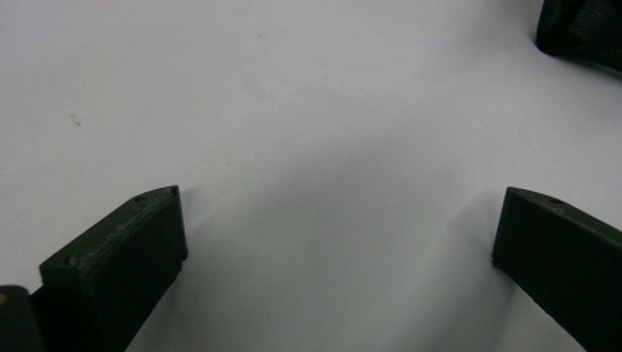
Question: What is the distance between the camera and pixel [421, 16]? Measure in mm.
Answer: 143

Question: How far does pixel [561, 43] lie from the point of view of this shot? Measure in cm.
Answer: 12.8

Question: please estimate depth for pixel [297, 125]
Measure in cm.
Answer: 11.7

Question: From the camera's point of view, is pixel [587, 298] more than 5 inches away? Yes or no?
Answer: no

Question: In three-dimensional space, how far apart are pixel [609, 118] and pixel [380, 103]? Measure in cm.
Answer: 8.6

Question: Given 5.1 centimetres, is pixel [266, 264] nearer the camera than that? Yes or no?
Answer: no

